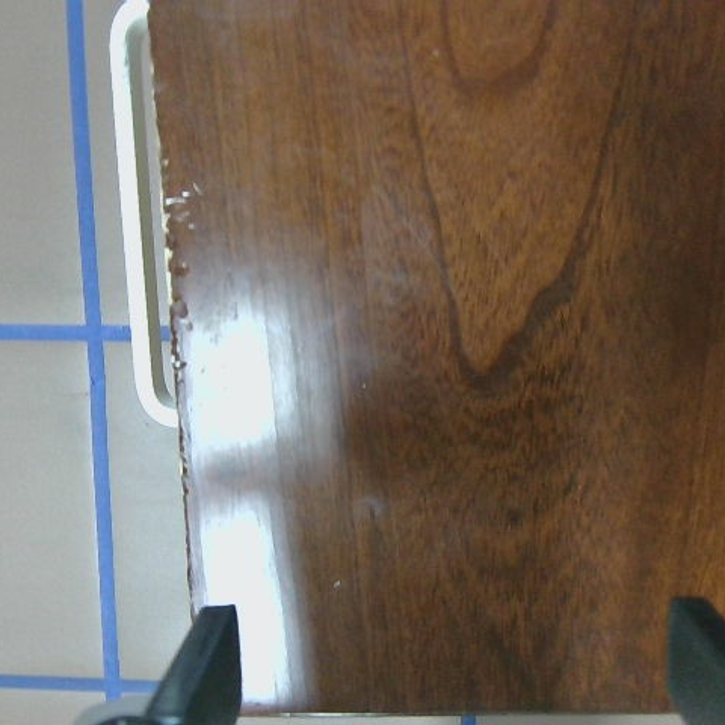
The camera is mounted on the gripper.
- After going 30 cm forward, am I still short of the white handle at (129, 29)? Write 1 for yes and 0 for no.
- 0
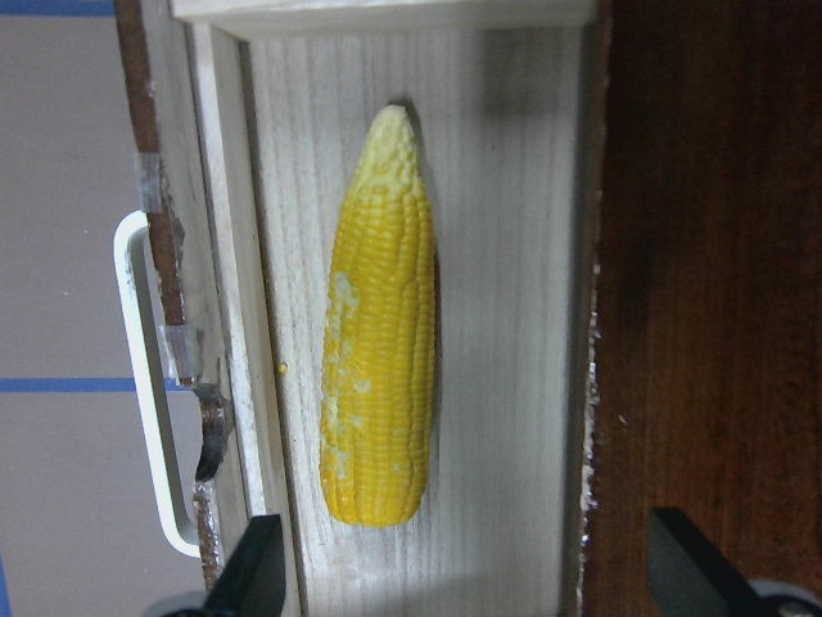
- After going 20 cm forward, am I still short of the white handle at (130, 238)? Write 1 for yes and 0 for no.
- 0
